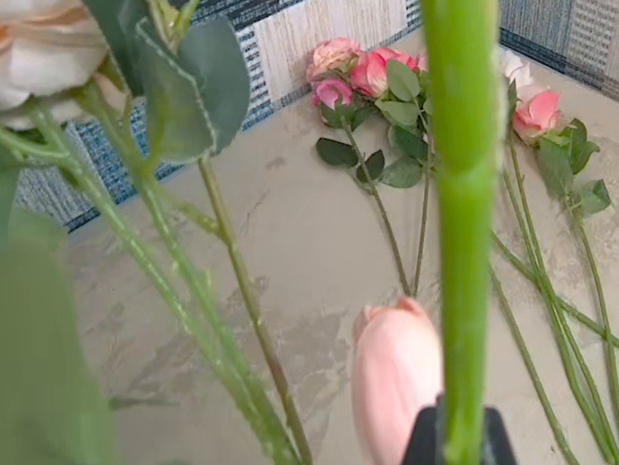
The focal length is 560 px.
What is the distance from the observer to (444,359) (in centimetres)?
7.2

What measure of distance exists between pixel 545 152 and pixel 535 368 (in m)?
0.24

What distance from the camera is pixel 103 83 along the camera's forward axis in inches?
7.17

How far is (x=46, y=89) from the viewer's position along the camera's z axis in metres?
0.17

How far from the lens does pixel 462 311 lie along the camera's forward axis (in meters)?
0.07

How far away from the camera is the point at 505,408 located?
460 millimetres

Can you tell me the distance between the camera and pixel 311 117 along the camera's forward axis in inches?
28.57

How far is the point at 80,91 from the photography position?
7.18 inches

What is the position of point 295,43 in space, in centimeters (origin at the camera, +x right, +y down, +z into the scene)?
(-1.7, -23.3, 73.7)

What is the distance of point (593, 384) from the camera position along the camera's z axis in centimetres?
44.2

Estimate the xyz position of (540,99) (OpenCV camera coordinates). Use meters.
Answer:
(0.267, -0.143, 0.600)

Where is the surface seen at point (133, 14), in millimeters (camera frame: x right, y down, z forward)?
(-45, -56, 161)

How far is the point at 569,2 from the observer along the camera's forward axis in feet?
2.29
